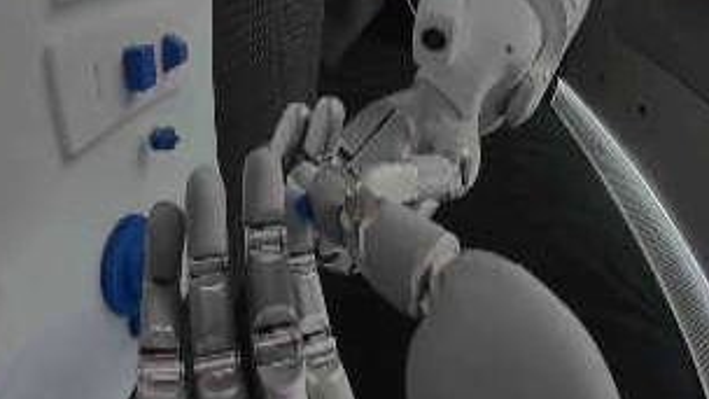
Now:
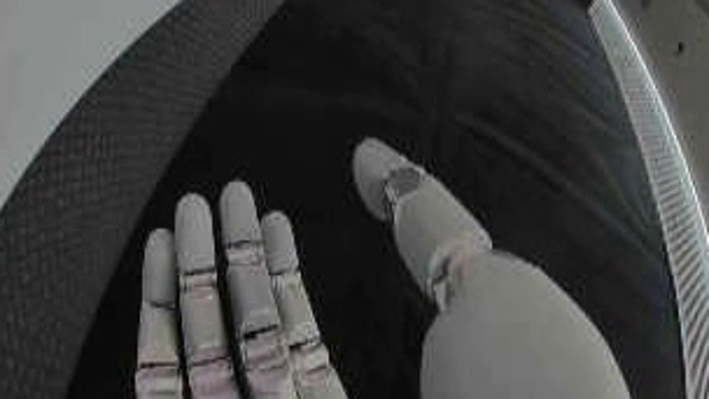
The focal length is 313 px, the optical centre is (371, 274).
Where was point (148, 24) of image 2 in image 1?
[135, 379]
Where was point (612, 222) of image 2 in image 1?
[613, 318]
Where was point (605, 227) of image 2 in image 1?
[607, 327]
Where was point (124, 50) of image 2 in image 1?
out of view
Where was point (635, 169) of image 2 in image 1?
[626, 248]
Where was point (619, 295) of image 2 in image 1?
[633, 390]
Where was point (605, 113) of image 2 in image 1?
[586, 205]
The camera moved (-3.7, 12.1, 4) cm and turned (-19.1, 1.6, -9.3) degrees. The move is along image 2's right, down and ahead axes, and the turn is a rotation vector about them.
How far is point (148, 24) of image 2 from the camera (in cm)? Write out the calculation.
Match in image 1: (135, 379)
Lens distortion: too large to triangulate
Depth by eye ≈ 17.6 cm
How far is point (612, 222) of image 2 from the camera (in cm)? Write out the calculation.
Match in image 1: (613, 318)
Lens distortion: too large to triangulate
Depth by eye ≈ 110.9 cm
